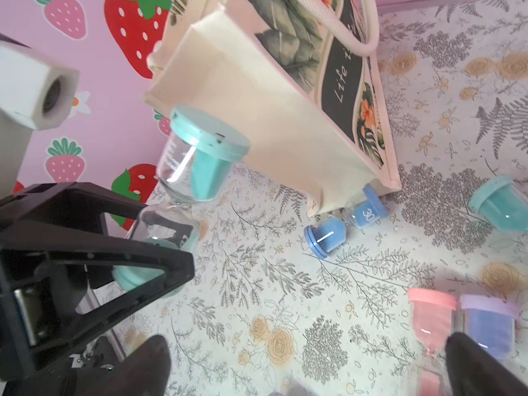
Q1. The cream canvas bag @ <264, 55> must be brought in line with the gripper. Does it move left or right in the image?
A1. right

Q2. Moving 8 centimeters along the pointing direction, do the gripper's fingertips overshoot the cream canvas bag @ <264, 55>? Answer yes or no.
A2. no

